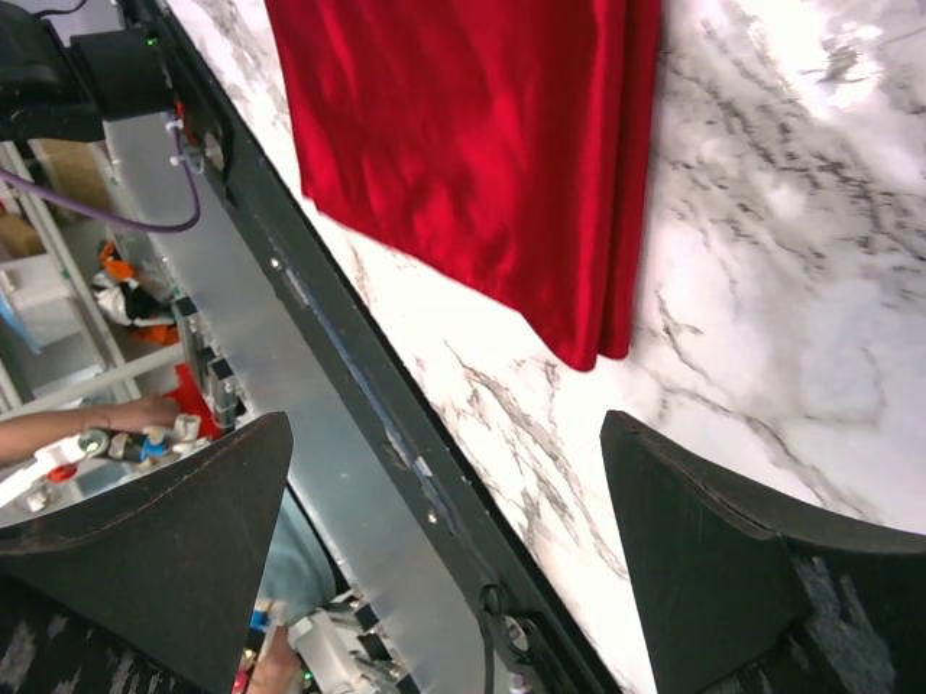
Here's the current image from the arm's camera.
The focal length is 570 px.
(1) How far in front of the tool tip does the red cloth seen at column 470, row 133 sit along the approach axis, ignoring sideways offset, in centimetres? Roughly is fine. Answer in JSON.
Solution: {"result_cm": 12}
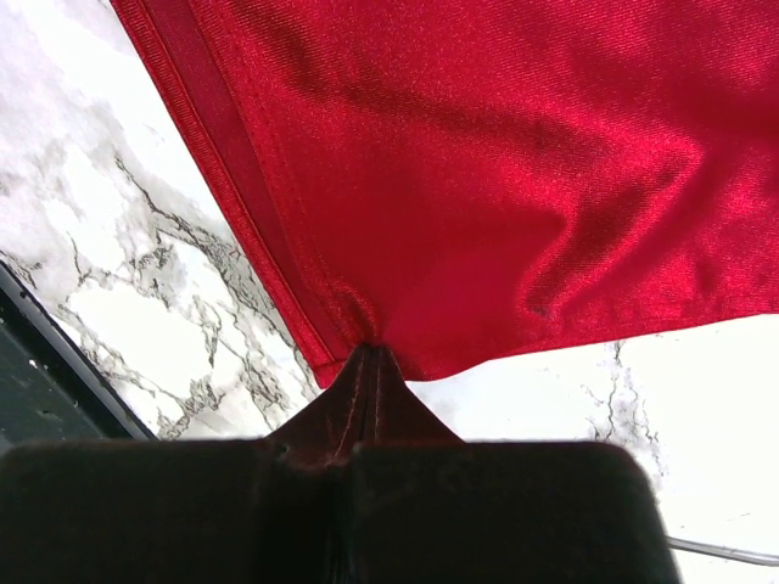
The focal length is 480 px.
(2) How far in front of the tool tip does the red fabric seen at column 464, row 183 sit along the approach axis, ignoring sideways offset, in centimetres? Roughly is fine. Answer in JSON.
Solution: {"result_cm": 3}
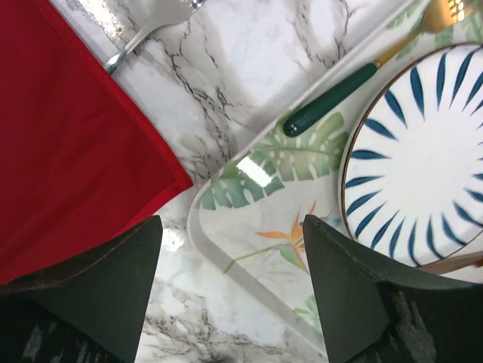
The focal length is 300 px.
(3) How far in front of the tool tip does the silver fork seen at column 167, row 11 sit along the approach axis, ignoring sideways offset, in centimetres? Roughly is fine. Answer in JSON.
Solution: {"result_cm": 12}
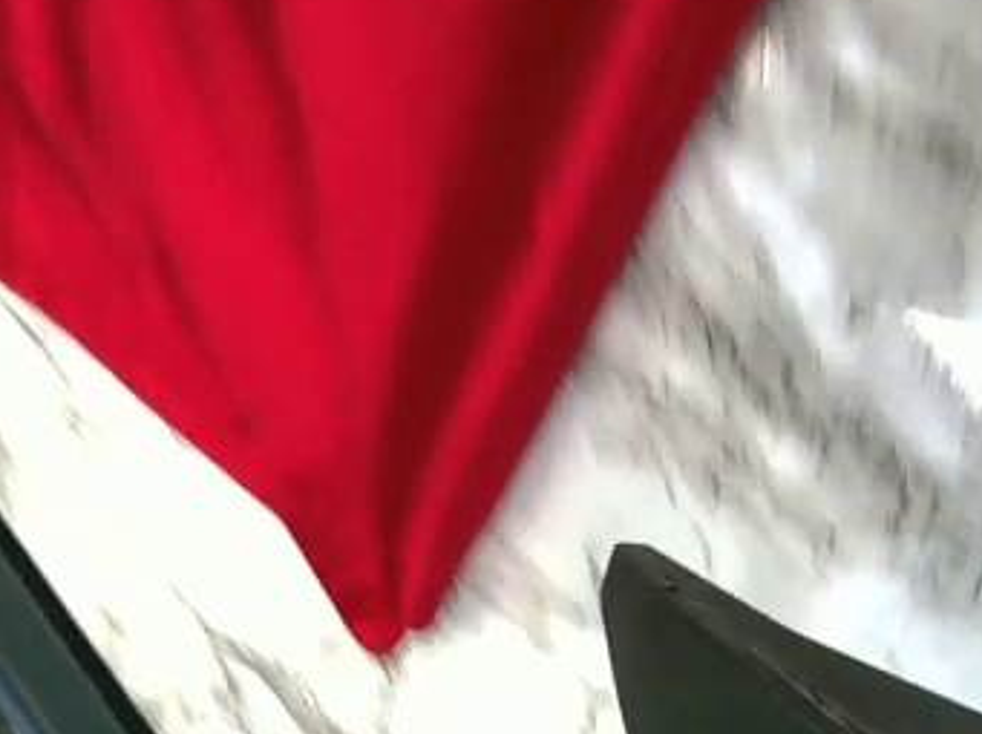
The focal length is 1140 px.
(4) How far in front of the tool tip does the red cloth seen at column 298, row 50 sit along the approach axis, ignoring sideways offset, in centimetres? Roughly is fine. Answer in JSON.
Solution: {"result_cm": 12}
